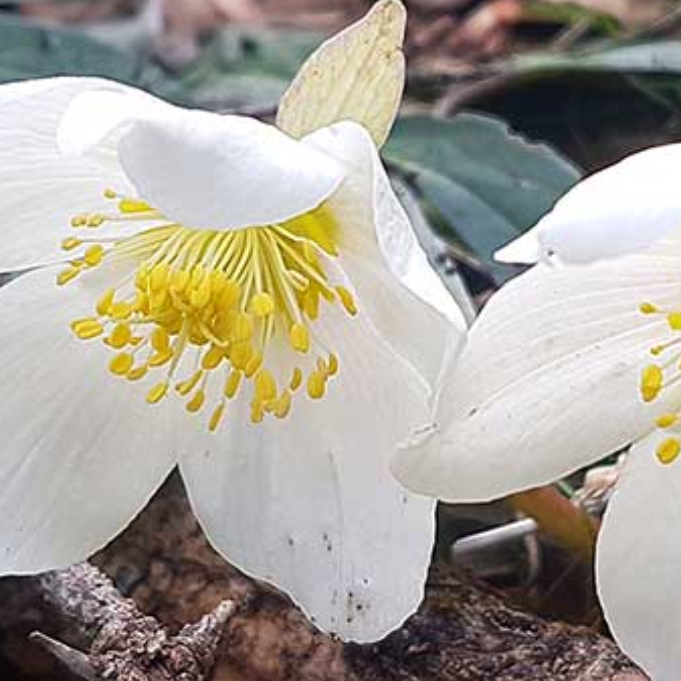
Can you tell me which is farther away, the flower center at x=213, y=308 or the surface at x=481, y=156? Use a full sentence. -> As for the flower center at x=213, y=308 and the surface at x=481, y=156, the farther away is the surface at x=481, y=156.
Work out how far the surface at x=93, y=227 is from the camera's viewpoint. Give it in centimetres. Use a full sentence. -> The surface at x=93, y=227 appears at a camera distance of 18.8 cm.
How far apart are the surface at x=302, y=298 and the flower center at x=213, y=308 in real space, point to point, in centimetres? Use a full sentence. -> Measured in 3D, the distance from the surface at x=302, y=298 to the flower center at x=213, y=308 is 1.0 cm.
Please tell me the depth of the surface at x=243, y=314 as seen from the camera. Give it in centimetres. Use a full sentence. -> The surface at x=243, y=314 appears at a camera distance of 18.4 cm.
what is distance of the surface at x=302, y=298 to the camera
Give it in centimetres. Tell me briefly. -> The camera depth at the surface at x=302, y=298 is 18.7 cm.
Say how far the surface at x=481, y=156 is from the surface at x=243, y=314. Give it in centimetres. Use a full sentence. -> The actual distance between the surface at x=481, y=156 and the surface at x=243, y=314 is close to 5.9 cm.
